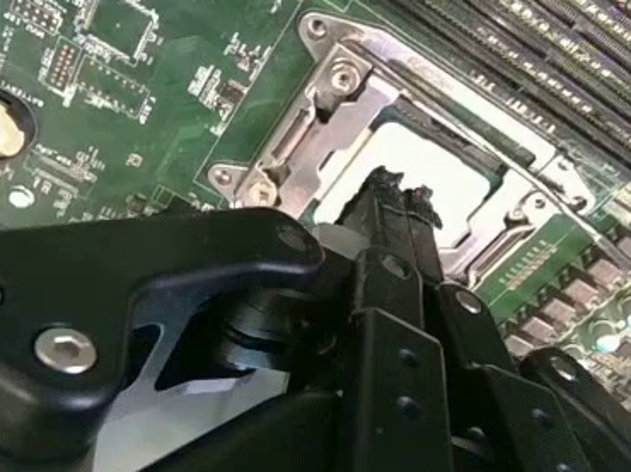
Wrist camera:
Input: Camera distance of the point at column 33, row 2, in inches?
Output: 7.4 in, roughly.
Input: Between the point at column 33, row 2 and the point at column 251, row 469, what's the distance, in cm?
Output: They're about 16.1 cm apart.
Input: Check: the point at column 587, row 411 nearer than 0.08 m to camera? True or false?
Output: False.
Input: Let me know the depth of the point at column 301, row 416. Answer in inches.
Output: Roughly 3.2 in.
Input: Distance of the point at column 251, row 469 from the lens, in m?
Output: Maybe 0.071 m.
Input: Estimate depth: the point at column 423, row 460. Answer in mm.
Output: I'd estimate 74 mm.
